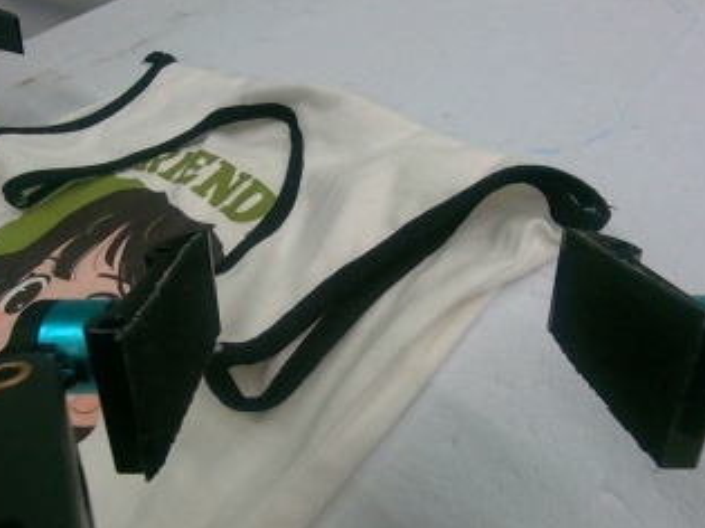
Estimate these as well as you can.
Q: Estimate the distance between the camera and point (81,92). Report lengths in cm. Round it.
A: 38 cm
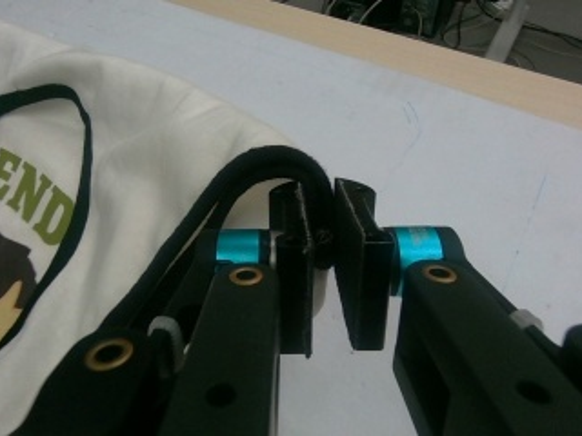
Q: Estimate the distance between the camera and point (48,302). Report lengths in cm. Round it.
A: 18 cm
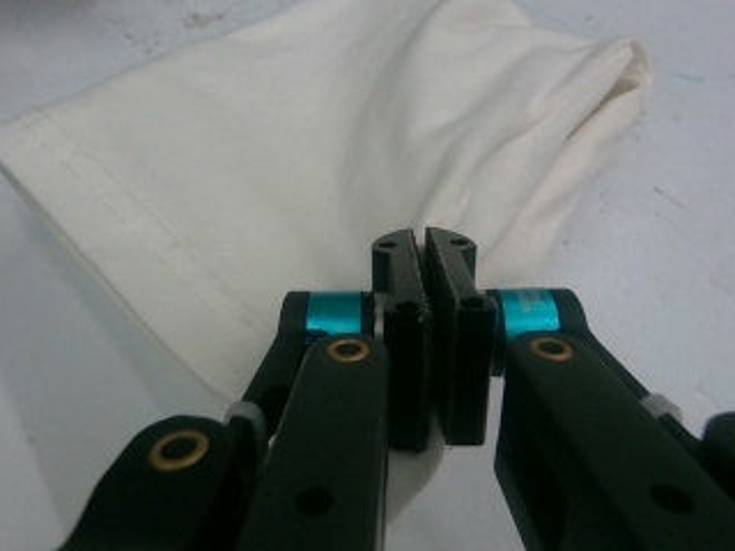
Q: Estimate the distance between the camera and point (630,138). Report lengths in cm. Round it.
A: 20 cm
